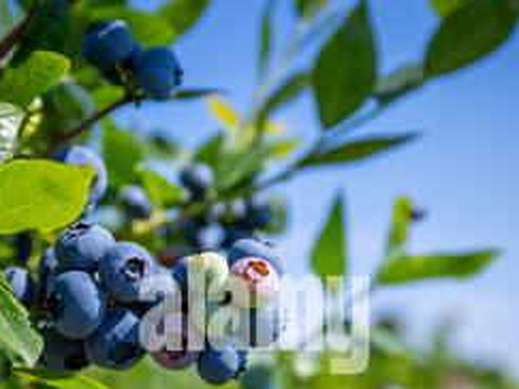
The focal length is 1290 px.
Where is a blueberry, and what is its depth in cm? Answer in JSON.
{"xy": [75, 304], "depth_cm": 29.7}
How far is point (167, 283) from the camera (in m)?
0.30
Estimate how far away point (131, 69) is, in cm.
37.5
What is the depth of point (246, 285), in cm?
29.9
